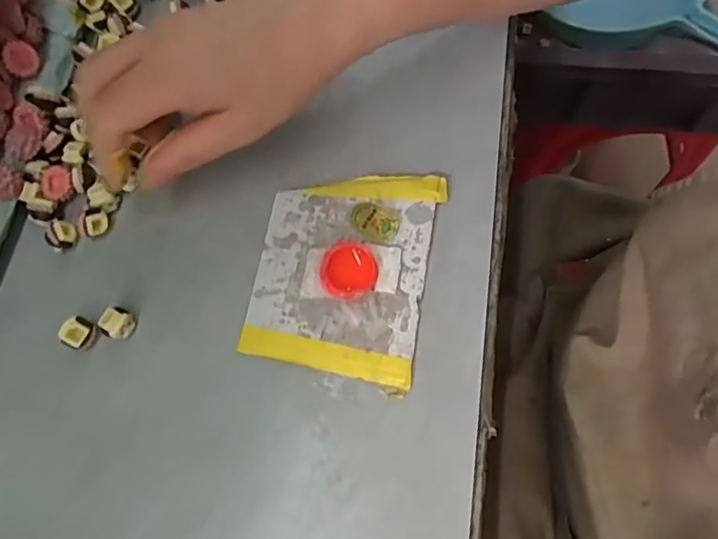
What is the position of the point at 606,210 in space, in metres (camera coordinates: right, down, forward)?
(0.202, -0.048, 0.423)

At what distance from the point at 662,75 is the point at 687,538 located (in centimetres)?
46.2

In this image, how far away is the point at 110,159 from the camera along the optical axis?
0.827ft

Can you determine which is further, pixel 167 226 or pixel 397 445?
pixel 167 226

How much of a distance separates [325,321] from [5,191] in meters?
0.195

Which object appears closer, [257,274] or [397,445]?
[397,445]

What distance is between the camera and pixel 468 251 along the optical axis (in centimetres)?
27.6

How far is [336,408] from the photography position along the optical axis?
0.256 meters

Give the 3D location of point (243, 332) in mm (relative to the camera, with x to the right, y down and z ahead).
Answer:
(-61, 33, 268)

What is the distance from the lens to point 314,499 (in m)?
0.246

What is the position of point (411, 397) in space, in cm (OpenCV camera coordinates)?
(2.6, 6.3, 25.5)

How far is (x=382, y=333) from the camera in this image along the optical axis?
263mm

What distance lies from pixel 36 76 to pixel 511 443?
1.225 feet

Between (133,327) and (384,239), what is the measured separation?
0.143 meters

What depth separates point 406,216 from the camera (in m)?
0.278

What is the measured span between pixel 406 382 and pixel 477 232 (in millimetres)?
89

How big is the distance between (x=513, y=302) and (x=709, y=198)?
0.581 feet

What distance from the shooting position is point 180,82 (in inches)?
8.97

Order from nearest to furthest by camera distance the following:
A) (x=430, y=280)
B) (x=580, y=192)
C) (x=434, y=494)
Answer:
(x=434, y=494), (x=430, y=280), (x=580, y=192)

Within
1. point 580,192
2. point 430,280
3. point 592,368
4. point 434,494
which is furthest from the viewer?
point 580,192

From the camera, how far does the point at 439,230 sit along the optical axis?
276 mm

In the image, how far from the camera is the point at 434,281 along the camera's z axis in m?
0.269

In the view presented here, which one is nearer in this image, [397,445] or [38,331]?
[397,445]
